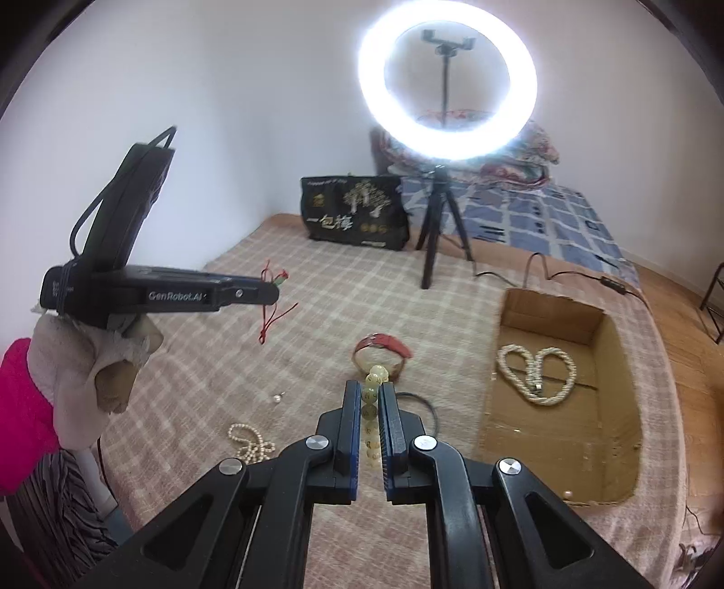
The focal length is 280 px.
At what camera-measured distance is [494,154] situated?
0.880 m

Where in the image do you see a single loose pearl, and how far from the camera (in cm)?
(277, 398), 30.8 cm

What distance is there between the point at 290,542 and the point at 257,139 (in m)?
0.797

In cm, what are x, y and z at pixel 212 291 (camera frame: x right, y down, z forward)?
(-8.6, -1.4, 14.2)

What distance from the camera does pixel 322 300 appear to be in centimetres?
44.3

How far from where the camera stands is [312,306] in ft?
1.418

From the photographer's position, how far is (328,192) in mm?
551

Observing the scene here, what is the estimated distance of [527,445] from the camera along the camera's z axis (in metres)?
0.224

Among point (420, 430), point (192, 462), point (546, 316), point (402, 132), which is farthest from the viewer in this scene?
point (402, 132)

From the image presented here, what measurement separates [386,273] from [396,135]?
9.46 inches

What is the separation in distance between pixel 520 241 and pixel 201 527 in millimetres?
737

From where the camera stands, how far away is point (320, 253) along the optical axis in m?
0.568

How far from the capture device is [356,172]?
1051 millimetres

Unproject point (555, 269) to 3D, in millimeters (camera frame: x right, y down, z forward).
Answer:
(391, -93, 465)

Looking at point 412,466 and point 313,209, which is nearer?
point 412,466

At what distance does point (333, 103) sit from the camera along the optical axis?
782 mm

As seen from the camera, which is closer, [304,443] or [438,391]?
[304,443]

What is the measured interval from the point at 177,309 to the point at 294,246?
50.2 cm

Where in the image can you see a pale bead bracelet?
(372, 390)

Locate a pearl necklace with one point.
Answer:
[539,372]
